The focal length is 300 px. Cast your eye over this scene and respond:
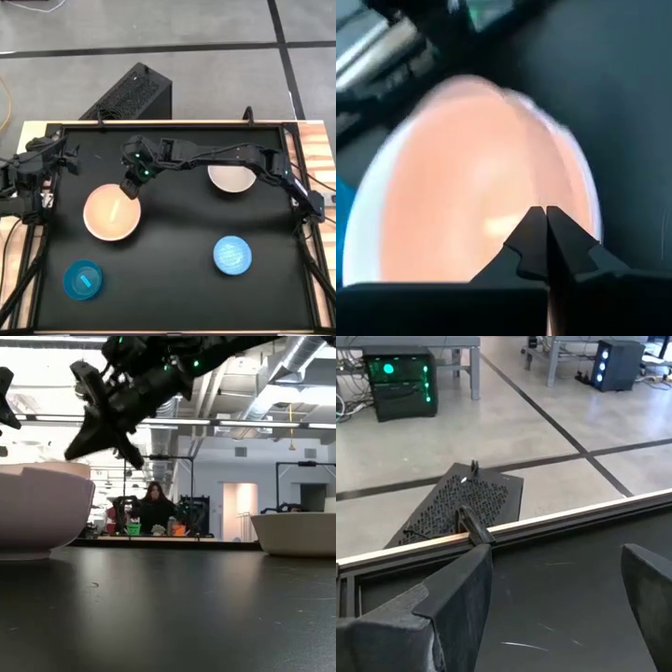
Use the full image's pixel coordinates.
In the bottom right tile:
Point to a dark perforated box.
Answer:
(456, 504)

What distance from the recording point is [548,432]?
2.621 meters

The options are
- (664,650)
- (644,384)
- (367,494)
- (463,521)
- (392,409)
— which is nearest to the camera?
(664,650)

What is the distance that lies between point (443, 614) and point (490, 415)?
2888 mm

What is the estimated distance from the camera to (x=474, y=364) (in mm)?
2880

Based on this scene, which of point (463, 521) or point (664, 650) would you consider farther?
point (463, 521)

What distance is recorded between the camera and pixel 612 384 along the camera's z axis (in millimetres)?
3468

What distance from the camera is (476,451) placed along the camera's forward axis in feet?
7.593

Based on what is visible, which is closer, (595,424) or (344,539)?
(344,539)

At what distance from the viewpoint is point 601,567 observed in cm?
39.1

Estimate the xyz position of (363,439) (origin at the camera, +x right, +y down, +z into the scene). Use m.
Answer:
(-1.047, -0.487, 2.360)

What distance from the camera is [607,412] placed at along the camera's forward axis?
119.17 inches

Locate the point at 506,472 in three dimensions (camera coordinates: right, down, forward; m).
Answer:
(0.021, -0.213, 2.081)

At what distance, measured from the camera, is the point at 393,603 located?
2.64 inches

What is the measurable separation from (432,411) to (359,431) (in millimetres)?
643

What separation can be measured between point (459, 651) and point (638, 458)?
252.4 centimetres

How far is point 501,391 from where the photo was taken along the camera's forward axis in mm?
3313

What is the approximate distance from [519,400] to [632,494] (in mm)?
1707
